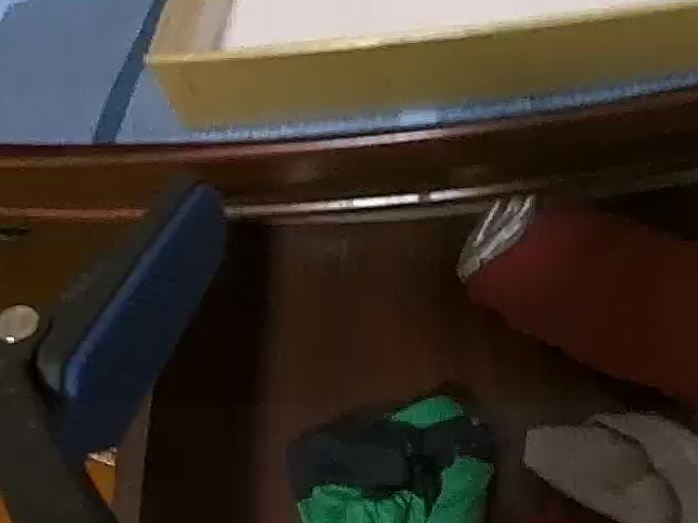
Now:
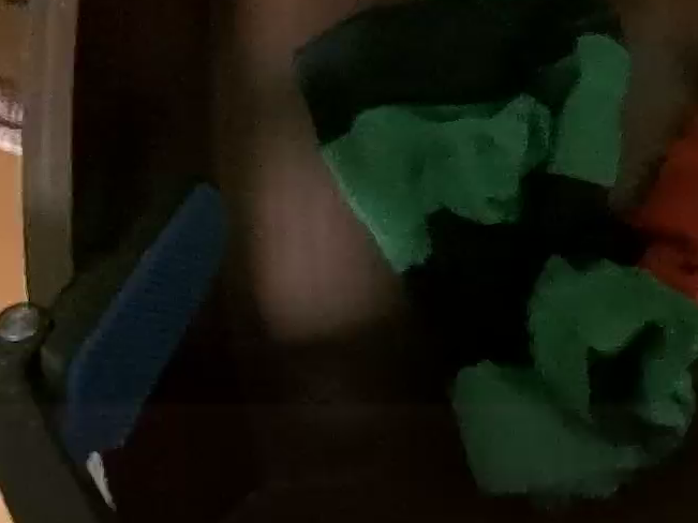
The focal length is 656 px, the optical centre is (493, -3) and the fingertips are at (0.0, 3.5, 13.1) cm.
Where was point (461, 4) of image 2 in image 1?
[385, 431]
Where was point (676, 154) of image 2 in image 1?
out of view
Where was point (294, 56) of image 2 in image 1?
[285, 446]
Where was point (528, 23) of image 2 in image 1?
[424, 446]
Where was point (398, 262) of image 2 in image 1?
out of view
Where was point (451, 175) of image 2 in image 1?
out of view
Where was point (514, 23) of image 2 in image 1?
[420, 443]
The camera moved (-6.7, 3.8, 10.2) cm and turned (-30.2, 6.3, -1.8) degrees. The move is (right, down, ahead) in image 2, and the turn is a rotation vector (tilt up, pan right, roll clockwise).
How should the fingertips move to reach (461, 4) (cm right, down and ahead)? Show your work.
Same point in image 1: (385, 431)
Lens distortion: too large to triangulate
Depth by eye ≈ 16.6 cm
Right of the camera = (x - centre x) · depth / focal length = (461 - 493) · 16.6 / 656 = -0.8 cm
Down from the camera = (y - centre y) · depth / focal length = (4 - (-3)) · 16.6 / 656 = 0.2 cm
Offset = (right, down, depth) - fingertips = (-0.8, 0.2, 16.6) - (0.0, 3.5, 13.1) = (-0.8, -3.3, 3.5) cm
Between the fingers? no
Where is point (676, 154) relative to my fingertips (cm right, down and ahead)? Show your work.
Same point in image 1: out of view, so can't triangulate
Depth by eye ≈ 16.7 cm
Right of the camera ≈ 4.9 cm
Down from the camera ≈ 4.2 cm
Offset = (right, down, depth) - fingertips = (4.9, 4.2, 16.7) - (0.0, 3.5, 13.1) = (4.9, 0.7, 3.6) cm
Between the fingers? no
